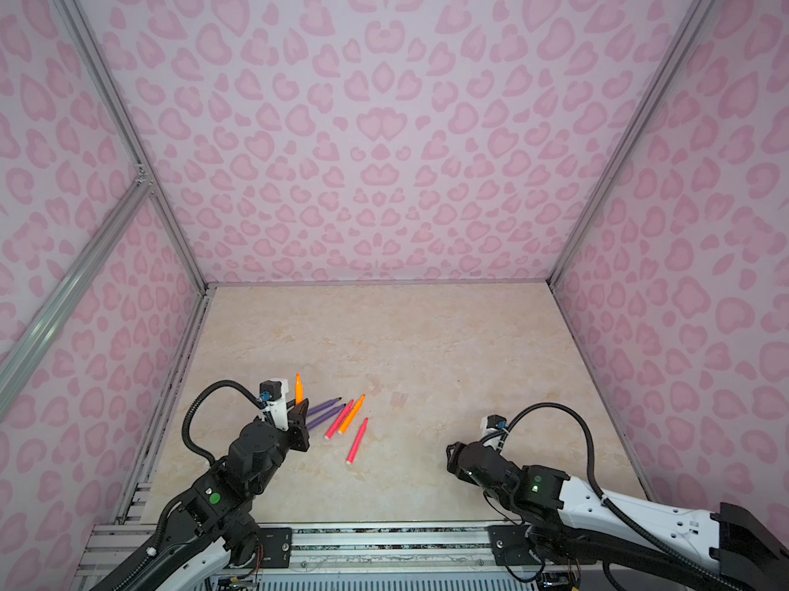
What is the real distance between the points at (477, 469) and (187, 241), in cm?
100.3
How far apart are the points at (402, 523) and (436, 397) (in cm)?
31.4
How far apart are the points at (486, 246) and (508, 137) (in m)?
0.338
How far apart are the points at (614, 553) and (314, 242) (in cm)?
98.0
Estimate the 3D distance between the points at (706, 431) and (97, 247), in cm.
128.6
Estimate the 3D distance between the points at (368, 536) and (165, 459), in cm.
50.1
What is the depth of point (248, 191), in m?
1.010
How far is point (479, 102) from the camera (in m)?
0.856
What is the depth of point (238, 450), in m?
0.546
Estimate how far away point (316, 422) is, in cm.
91.6
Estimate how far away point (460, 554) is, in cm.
74.4
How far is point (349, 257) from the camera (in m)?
1.192
